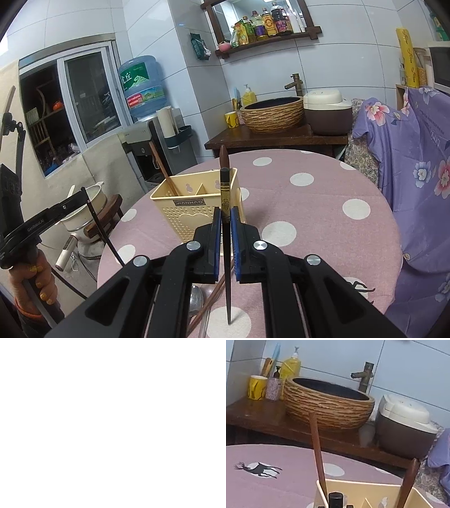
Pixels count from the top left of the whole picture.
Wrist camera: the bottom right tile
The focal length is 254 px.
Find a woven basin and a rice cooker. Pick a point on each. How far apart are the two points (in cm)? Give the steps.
Woven basin: at (328, 403), depth ≈ 88.8 cm
Rice cooker: at (407, 428), depth ≈ 85.2 cm
Difference in the image plane ≈ 28.9 cm
Depth difference = 88.8 − 85.2 = 3.6 cm
Total distance = √(difference in the image plane² + depth difference²) = √(28.9² + 3.6²) = 29.1 cm
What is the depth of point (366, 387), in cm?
122.9
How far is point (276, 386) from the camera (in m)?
1.148
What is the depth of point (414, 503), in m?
0.326
